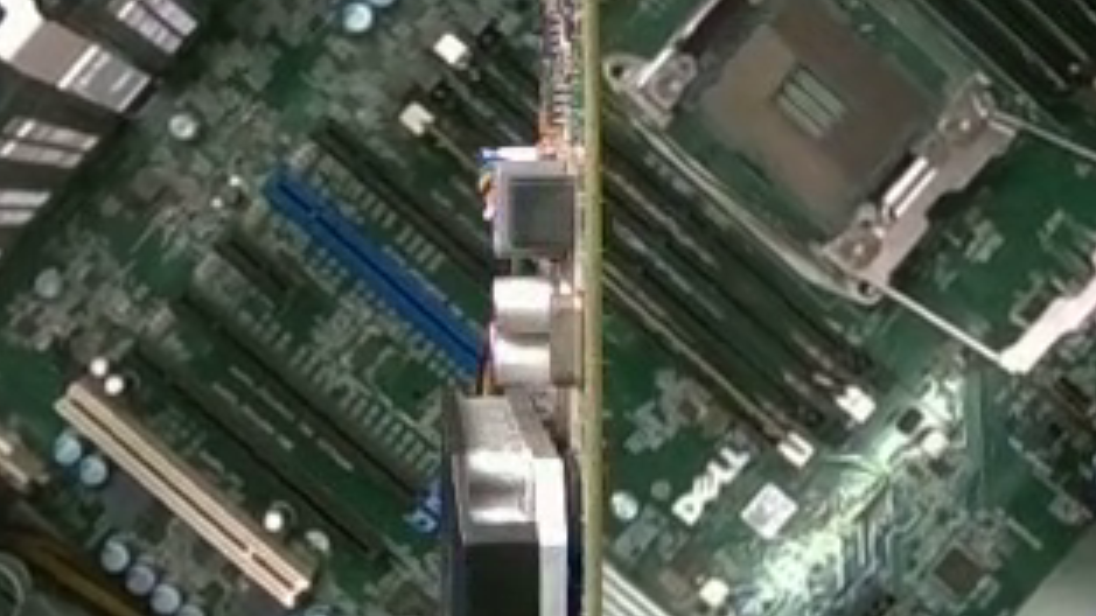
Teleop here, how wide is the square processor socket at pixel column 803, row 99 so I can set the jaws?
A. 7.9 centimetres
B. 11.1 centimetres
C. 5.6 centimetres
C
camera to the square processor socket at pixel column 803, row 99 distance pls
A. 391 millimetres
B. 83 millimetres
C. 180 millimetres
A
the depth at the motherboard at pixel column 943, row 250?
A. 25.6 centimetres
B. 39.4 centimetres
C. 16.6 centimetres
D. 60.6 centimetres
B
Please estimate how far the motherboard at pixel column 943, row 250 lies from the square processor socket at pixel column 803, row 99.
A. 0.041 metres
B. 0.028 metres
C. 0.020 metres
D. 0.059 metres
D
